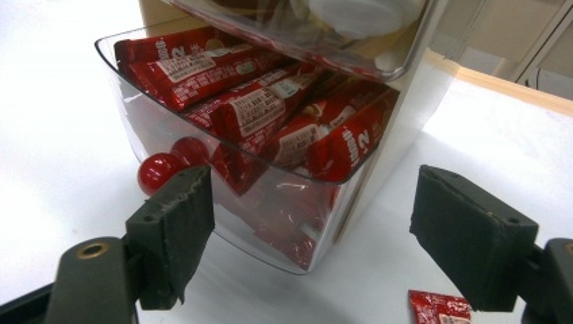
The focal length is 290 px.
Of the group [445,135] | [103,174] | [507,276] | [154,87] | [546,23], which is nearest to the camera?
[507,276]

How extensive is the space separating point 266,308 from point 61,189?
0.438 feet

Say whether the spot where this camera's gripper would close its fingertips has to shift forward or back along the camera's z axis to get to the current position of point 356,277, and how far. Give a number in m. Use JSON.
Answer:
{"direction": "forward", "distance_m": 0.035}

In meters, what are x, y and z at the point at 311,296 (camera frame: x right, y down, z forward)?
(0.012, 0.064, 0.138)

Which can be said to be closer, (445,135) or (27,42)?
(445,135)

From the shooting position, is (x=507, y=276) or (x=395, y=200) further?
(x=395, y=200)

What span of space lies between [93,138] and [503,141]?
0.316 m

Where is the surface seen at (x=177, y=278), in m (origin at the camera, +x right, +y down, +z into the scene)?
(-0.026, 0.028, 0.070)

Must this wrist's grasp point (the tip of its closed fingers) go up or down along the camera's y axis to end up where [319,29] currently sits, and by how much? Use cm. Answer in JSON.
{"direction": "up", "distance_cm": 4.6}

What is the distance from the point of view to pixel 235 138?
106mm

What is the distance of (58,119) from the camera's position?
0.677 feet

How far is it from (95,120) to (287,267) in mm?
173

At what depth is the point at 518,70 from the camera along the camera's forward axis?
1282 mm

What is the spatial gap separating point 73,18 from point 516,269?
42.7cm

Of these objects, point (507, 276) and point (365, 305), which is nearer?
point (507, 276)

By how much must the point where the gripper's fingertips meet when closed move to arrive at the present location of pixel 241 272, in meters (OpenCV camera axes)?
(-0.031, 0.047, 0.031)

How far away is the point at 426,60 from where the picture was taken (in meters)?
0.084

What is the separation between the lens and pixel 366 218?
0.174 meters

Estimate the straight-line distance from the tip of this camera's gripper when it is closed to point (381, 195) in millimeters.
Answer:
93

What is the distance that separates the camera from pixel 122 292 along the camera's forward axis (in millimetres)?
51

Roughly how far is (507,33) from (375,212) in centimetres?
147.5

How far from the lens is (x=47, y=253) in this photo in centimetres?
14.0

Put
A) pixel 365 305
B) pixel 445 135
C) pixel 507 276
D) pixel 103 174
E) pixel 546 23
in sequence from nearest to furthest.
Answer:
pixel 507 276 → pixel 365 305 → pixel 103 174 → pixel 445 135 → pixel 546 23

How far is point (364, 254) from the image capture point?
0.514ft

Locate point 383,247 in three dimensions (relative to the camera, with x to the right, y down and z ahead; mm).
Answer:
(53, 47, 161)

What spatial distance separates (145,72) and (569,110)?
42.7 cm

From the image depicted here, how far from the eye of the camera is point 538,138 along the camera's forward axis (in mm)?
254
